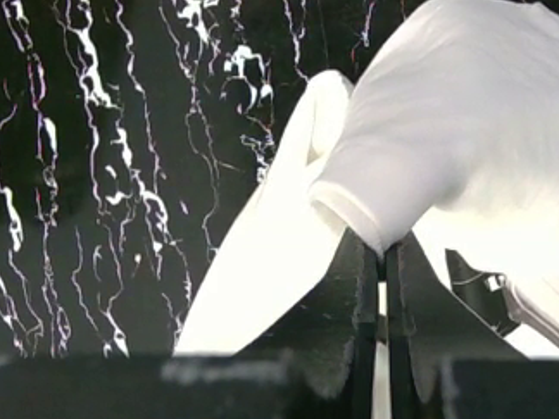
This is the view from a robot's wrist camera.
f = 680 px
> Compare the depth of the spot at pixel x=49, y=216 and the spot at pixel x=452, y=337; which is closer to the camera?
spot at pixel x=452, y=337
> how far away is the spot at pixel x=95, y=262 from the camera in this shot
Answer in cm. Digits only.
55.4
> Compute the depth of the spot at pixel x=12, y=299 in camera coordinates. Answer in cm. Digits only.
60.3
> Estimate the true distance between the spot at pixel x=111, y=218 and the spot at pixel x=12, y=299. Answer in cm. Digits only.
13.0
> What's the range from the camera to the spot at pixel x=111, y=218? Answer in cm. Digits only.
54.0
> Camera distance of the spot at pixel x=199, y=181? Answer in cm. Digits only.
49.6
